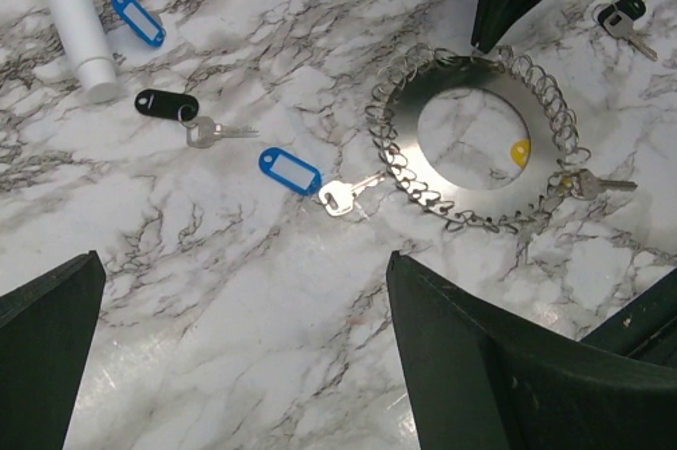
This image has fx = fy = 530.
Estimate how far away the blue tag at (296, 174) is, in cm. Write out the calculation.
Real span ~ 4.9 cm
Opposite edges: (261, 154), (319, 187)
Span in pixels = sqrt((319 - 261)**2 + (187 - 154)**2) = 67 px
Distance = focal length * real span / span in pixels = 530 * 4.9 / 67 = 38.8 cm
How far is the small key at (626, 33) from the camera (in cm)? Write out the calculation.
Real span ~ 5.3 cm
Opposite edges: (609, 16), (655, 61)
Span in pixels = sqrt((655 - 609)**2 + (61 - 16)**2) = 64 px
Distance = focal length * real span / span in pixels = 530 * 5.3 / 64 = 43.9 cm
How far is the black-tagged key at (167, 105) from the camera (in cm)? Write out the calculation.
Real span ~ 4.9 cm
Opposite edges: (135, 101), (199, 110)
Span in pixels = sqrt((199 - 135)**2 + (110 - 101)**2) = 65 px
Distance = focal length * real span / span in pixels = 530 * 4.9 / 65 = 40.0 cm
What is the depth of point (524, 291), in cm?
36.0
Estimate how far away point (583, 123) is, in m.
0.407
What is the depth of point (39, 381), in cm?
10.8
